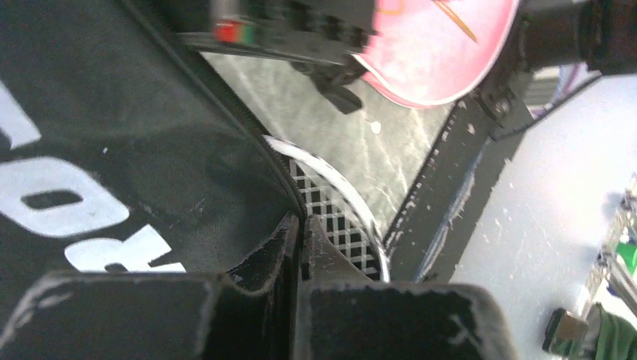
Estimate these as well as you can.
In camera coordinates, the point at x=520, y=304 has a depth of 47.8 centimetres.
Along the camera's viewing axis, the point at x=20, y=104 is 17.9 centimetres out.
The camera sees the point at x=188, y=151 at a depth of 21.2 centimetres.
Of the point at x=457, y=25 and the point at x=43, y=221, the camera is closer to the point at x=43, y=221.
